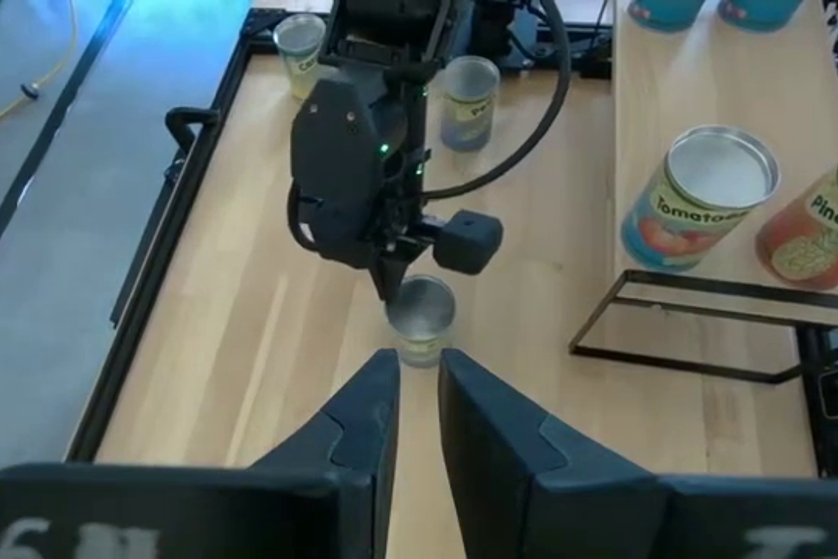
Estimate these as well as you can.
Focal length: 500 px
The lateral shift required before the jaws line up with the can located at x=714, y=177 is 223 millimeters to the right.
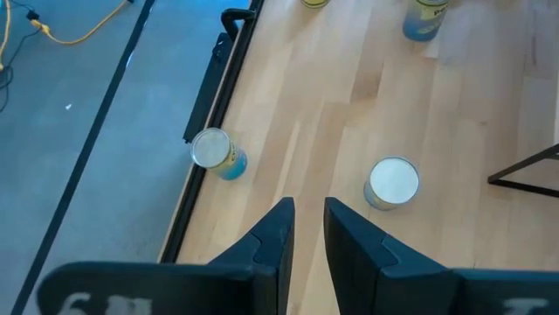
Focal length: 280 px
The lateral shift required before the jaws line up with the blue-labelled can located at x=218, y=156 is 113 millimeters to the left.
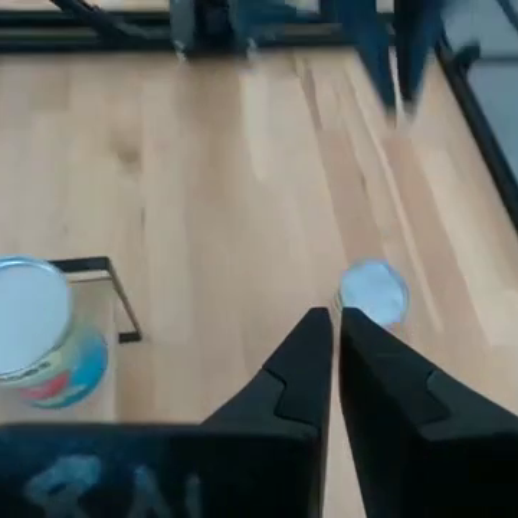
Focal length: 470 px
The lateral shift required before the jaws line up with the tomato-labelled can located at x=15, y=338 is 154 millimeters to the left.
